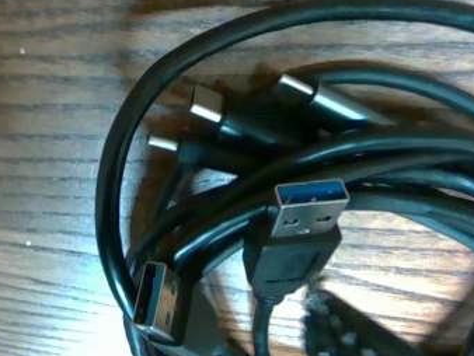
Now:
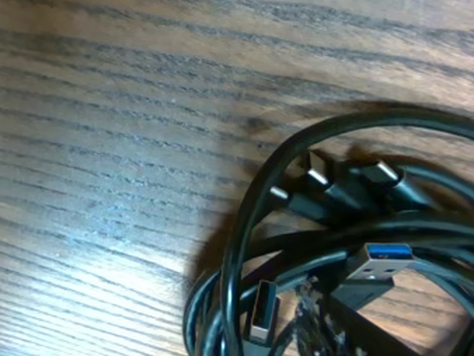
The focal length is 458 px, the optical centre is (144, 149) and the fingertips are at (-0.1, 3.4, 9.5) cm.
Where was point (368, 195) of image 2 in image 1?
[289, 124]
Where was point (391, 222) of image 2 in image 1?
[314, 152]
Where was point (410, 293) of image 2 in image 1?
[407, 235]
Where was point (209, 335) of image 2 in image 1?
[134, 335]
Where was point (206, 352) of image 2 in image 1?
[140, 355]
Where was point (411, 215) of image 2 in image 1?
[342, 137]
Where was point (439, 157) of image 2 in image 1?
[384, 48]
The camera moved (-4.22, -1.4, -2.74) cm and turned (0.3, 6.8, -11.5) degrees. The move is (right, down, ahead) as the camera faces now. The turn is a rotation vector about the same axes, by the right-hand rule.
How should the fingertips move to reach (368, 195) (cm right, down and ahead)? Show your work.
In image 1: (289, 124)
Lens distortion: small
Corrected for the turn = (289, 124) rotated by (-0.3, -6.8, 11.5) degrees = (233, 150)
Disparity in x = 233 - 368 = -135 px
Pixels from centre = 233 - 144 = 89 px
Depth = (focal length * move right - pixels from centre * move ahead) / disparity = (458 * (-4.22) - 89 * (-2.74)) / (-135) = (-1932.76 - (-243.86)) / (-135) = -1688.9 / (-135) = 12.5 cm
Right of the camera = (x - centre x) * depth / focal length = (368 - 144) * 12.5 / 458 = 6.1 cm
Down from the camera = (y - centre y) * depth / focal length = (195 - 149) * 12.5 / 458 = 1.3 cm
Offset = (right, down, depth) - fingertips = (6.1, 1.3, 12.5) - (-0.1, 3.4, 9.5) = (6.2, -2.1, 3.0) cm
Would the fingertips close on that exact spot? no
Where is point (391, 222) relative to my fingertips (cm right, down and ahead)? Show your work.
In image 1: (314, 152)
Lens distortion: small
Corrected for the turn = (314, 152) rotated by (-0.3, -6.8, 11.5) degrees = (251, 182)
Disparity in x = 251 - 391 = -140 px
Pixels from centre = 251 - 144 = 107 px
Depth = (focal length * move right - pixels from centre * move ahead) / disparity = (458 * (-4.22) - 107 * (-2.74)) / (-140) = (-1932.76 - (-293.18)) / (-140) = -1639.58 / (-140) = 11.7 cm
Right of the camera = (x - centre x) * depth / focal length = (391 - 144) * 11.7 / 458 = 6.3 cm
Down from the camera = (y - centre y) * depth / focal length = (222 - 149) * 11.7 / 458 = 1.9 cm
Offset = (right, down, depth) - fingertips = (6.3, 1.9, 11.7) - (-0.1, 3.4, 9.5) = (6.4, -1.5, 2.2) cm
Would the fingertips close on that exact spot? no
